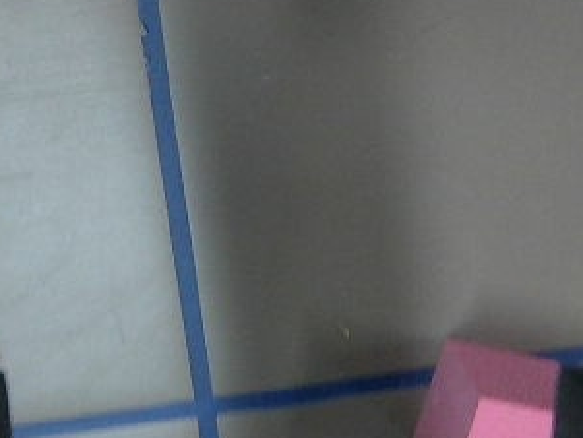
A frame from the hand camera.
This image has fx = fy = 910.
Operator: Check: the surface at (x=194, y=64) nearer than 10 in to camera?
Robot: No
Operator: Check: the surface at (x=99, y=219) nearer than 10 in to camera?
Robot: No
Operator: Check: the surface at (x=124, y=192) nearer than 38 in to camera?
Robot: Yes
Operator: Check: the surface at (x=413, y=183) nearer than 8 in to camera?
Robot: No
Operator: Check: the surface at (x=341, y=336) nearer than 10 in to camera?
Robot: No
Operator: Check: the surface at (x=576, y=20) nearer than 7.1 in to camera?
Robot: No
